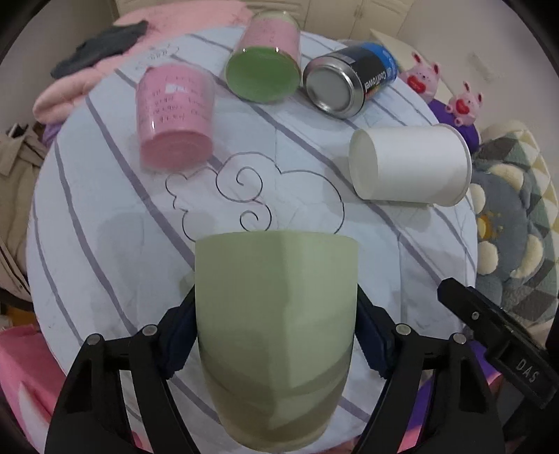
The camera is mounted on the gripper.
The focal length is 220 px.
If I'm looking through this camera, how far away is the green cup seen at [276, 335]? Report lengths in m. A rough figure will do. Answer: 0.07
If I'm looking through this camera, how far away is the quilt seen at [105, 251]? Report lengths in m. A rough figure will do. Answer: 0.12
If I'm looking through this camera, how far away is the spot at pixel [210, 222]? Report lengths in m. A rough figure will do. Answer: 0.14
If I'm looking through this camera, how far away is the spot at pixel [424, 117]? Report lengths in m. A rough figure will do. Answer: 0.21
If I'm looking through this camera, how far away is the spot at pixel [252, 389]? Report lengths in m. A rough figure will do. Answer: 0.07
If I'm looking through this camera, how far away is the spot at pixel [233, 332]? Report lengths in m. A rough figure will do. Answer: 0.07
